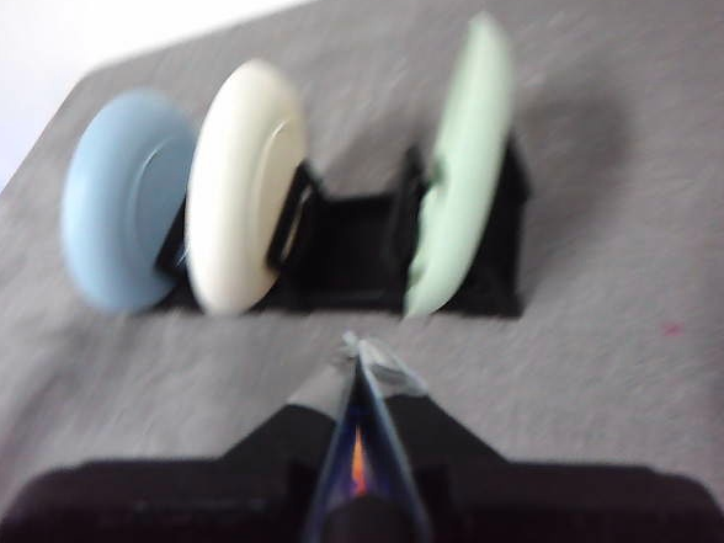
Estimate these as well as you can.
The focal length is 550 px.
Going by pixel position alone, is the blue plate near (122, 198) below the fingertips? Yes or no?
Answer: No.
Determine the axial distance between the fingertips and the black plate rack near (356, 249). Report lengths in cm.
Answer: 34.0 centimetres.
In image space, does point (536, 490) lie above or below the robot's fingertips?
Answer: Below.
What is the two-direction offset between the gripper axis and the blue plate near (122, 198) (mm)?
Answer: 185 millimetres left / 51 millimetres down.
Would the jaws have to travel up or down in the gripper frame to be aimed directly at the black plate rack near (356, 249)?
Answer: Down.
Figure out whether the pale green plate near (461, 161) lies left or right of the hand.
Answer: Right.
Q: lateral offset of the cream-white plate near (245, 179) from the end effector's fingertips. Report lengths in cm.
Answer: 7.3 centimetres left.
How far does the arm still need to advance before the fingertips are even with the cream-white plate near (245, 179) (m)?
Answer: 0.237 metres.
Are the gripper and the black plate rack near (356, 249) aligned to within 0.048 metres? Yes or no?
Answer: No.
